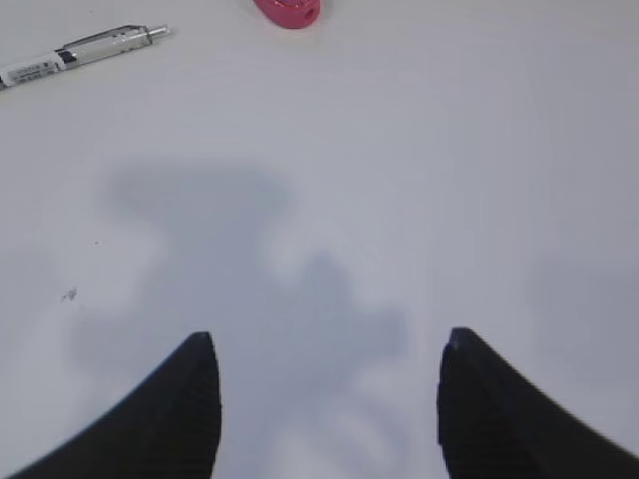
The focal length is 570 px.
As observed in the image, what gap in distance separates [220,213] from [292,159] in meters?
0.050

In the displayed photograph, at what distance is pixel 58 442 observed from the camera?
281 mm

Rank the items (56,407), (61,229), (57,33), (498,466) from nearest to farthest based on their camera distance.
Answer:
(498,466) < (56,407) < (61,229) < (57,33)

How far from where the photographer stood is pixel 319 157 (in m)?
0.323

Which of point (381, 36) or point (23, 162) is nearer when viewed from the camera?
point (23, 162)

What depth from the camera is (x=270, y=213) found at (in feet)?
1.027

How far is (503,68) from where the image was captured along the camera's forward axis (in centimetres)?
34.2

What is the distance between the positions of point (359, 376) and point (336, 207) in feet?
0.299

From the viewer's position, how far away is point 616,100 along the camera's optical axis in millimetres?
339

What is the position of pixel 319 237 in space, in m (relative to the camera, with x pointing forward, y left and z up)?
(0.310, 0.000, 0.001)

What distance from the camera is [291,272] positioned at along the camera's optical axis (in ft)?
1.001

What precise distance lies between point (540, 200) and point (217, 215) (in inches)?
7.13

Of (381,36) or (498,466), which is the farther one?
(381,36)

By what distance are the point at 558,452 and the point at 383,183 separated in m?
0.253

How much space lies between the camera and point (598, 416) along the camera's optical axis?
291 mm

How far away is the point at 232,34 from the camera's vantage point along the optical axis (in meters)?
0.341

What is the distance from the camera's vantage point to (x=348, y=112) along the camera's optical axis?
331 mm

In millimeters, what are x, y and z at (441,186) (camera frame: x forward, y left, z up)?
(321, -69, 30)

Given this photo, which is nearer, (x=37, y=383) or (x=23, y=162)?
(x=37, y=383)

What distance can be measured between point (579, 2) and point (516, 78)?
7.1cm

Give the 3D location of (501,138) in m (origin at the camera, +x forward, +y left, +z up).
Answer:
(0.330, -0.106, 0.059)

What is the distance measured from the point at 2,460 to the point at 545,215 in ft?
0.994

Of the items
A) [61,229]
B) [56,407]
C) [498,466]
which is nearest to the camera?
[498,466]
